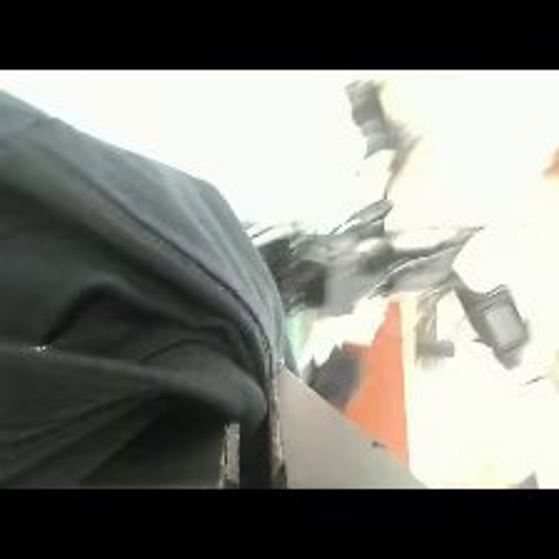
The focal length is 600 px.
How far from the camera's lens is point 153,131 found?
0.55 m

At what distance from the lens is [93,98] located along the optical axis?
466 mm

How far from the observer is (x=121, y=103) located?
1.658 feet

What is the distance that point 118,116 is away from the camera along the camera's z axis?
501 millimetres

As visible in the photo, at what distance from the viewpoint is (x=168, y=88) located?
22.58 inches

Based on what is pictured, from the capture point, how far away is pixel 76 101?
443 mm
